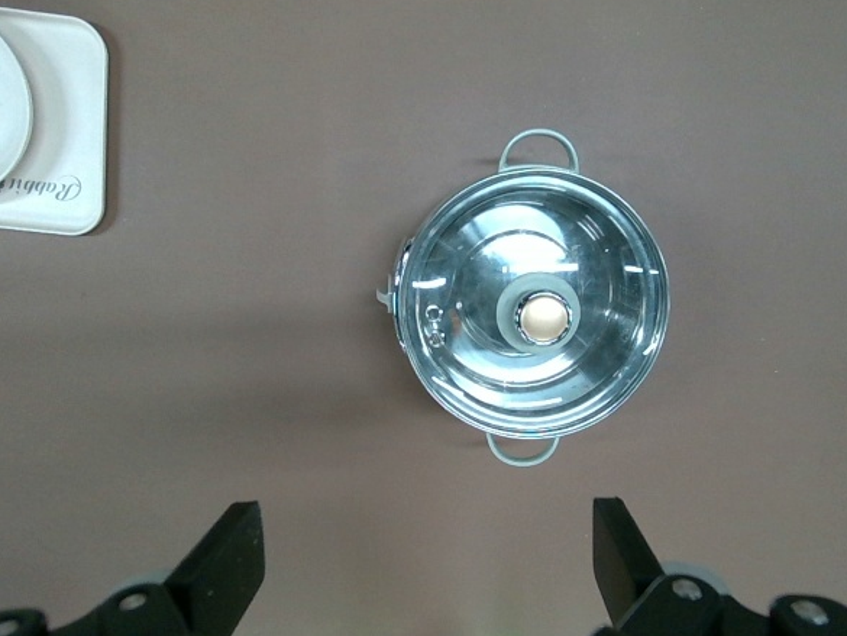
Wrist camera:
Query: How far is the pot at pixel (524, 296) from where the picture was taken?
Result: Around 45.4 cm.
Query: How far should you strafe to line up with the pot?
Result: Right 6.1 cm.
Query: In the wrist cam view, is the pot up or down from where the gripper points, and by how much?
Result: Up 3.3 cm.
